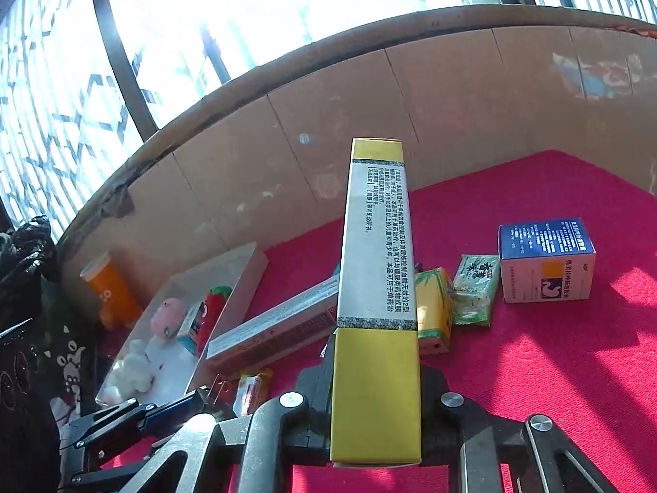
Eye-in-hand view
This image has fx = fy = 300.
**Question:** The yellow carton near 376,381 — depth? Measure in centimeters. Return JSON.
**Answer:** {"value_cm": 6.6}

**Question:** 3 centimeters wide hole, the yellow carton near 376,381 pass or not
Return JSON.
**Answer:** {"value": true}

